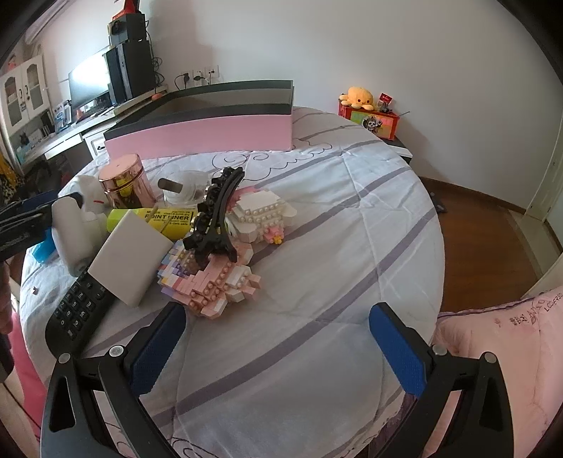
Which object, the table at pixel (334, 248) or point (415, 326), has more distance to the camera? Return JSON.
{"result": "table at pixel (334, 248)"}

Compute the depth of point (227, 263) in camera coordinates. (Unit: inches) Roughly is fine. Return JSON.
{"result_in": 4}

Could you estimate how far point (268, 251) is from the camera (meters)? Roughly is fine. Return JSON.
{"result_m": 0.14}

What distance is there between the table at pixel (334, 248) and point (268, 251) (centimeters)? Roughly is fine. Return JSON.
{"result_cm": 4}

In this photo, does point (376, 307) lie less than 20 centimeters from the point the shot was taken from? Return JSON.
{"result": true}

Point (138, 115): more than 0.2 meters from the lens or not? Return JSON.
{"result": true}

